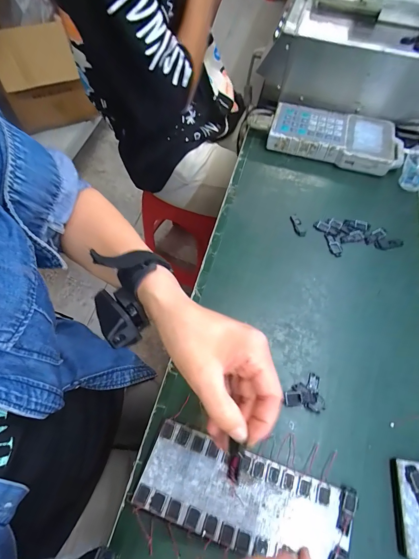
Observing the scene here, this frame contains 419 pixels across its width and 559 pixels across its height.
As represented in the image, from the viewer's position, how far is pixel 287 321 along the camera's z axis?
1.178 ft

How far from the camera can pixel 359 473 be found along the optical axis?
0.269m

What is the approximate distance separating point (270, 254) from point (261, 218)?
0.066 metres

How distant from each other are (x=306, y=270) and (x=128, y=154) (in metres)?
0.582

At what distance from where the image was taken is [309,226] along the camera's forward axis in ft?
1.439

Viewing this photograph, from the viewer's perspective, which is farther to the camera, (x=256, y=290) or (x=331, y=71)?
(x=331, y=71)

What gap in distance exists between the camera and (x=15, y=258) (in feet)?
0.723

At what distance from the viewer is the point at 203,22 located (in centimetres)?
72.8

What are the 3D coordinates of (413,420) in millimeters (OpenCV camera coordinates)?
(223, 157, 297)

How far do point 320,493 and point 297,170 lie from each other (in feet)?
1.500

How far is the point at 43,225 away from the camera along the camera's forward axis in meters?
0.302

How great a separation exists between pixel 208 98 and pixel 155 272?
0.635 metres

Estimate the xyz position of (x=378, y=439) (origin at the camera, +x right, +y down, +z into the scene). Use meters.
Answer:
(0.180, 0.173, 0.287)

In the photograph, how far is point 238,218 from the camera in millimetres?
446

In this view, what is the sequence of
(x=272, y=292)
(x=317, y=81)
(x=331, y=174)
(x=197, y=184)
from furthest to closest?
1. (x=197, y=184)
2. (x=317, y=81)
3. (x=331, y=174)
4. (x=272, y=292)

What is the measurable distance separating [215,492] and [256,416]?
0.375 feet

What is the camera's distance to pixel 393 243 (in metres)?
0.426

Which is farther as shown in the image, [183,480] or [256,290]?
[256,290]

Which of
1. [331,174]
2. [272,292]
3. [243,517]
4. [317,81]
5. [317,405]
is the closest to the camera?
[243,517]

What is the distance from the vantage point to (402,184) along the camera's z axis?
0.490 metres

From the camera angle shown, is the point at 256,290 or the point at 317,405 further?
the point at 256,290

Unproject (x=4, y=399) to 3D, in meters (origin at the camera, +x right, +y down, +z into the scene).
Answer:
(-0.151, 0.090, 0.201)

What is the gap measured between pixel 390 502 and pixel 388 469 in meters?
0.029
